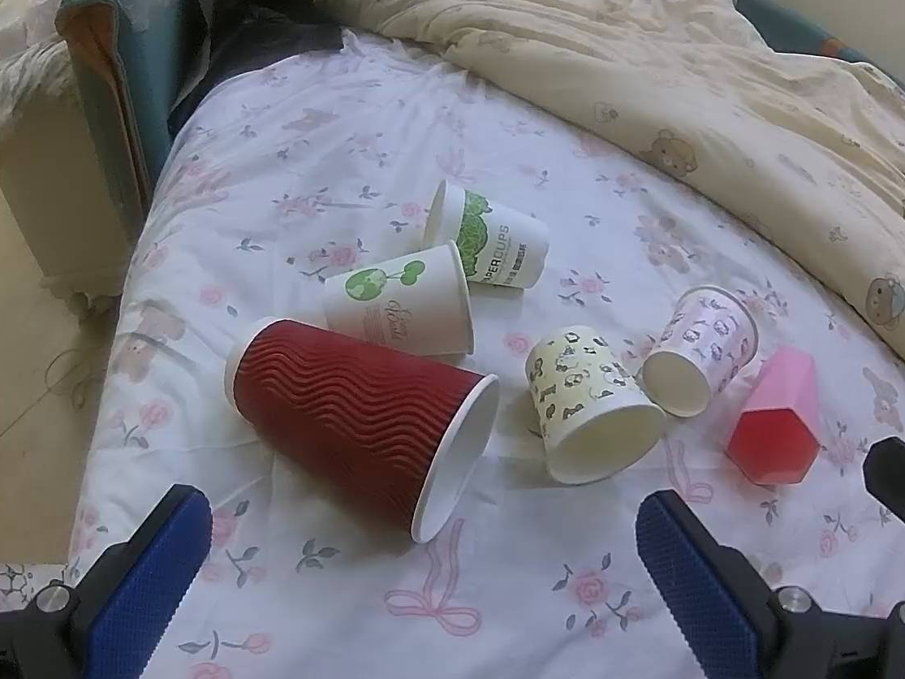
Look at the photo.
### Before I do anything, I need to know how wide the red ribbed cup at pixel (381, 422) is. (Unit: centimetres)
roughly 6.8 centimetres

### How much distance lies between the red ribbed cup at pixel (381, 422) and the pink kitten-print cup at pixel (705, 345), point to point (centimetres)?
roughly 20.5 centimetres

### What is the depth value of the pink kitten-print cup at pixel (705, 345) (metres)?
roughly 0.273 metres

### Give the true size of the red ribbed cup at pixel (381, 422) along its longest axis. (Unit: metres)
roughly 0.133 metres

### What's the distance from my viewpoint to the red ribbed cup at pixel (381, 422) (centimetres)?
roughly 20.5 centimetres

